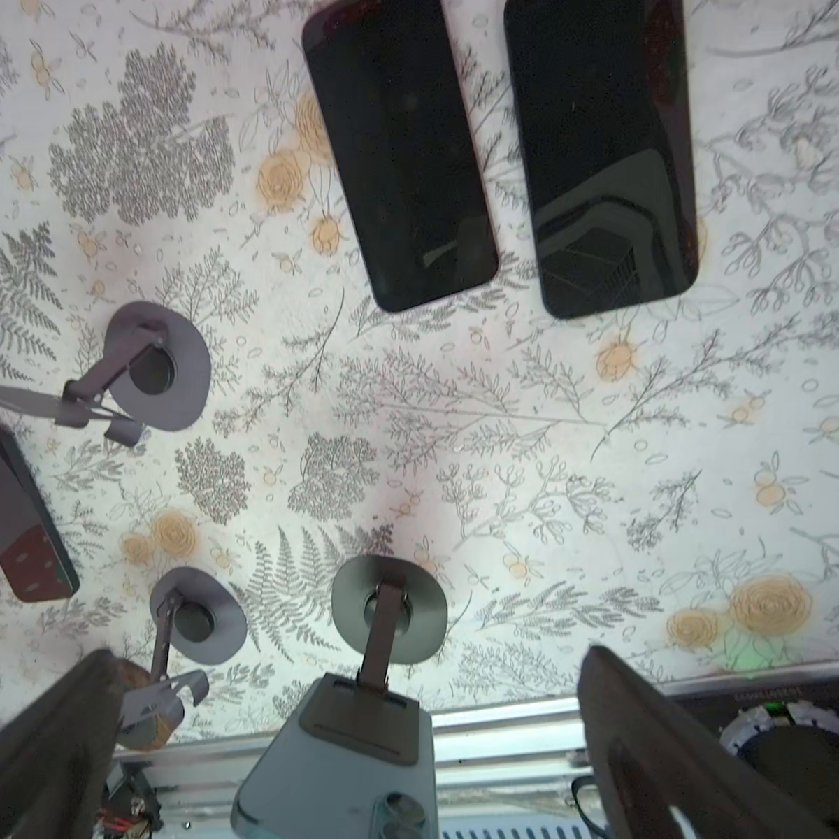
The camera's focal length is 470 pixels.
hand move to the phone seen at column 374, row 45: Right 0.010 metres, then up 0.136 metres, then forward 0.225 metres
